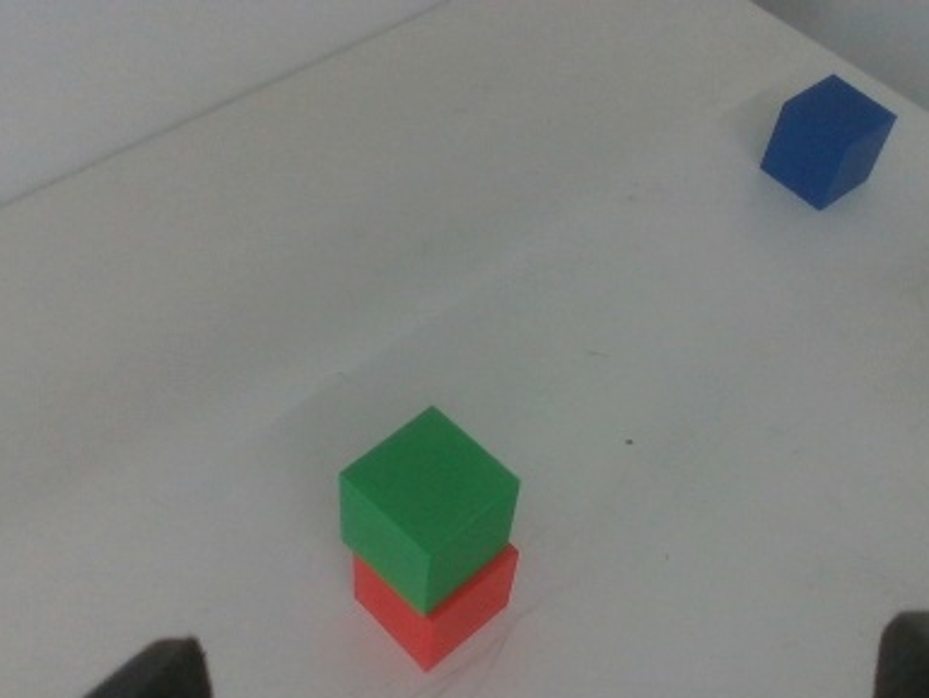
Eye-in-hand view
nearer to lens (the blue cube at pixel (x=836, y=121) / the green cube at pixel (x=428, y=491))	the green cube
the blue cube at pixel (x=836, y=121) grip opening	0.067 m
